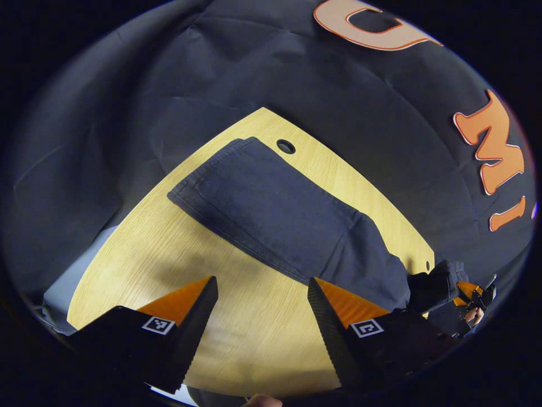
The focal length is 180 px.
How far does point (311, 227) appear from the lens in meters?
0.348

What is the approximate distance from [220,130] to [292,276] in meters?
0.587

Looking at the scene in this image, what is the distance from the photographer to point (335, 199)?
41.5 cm

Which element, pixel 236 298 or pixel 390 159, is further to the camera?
pixel 390 159

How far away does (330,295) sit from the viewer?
0.108 metres

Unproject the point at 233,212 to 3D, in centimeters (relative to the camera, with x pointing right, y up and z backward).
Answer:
(-6.2, -1.7, -29.3)

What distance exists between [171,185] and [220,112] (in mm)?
407

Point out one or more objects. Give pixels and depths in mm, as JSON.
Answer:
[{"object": "light wooden table", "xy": [158, 255], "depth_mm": 210}]

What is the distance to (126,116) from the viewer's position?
0.356 meters

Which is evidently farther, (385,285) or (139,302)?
(385,285)

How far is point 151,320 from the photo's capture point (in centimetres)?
5.9

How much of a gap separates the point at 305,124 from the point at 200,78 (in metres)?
0.372

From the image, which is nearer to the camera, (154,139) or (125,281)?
(125,281)

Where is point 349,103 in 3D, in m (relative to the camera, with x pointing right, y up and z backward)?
(0.211, 0.306, -0.383)

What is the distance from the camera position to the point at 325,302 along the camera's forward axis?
99 millimetres

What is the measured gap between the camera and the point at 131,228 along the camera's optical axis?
8.16 inches

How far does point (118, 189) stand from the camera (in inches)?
22.20

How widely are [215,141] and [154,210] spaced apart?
212 mm
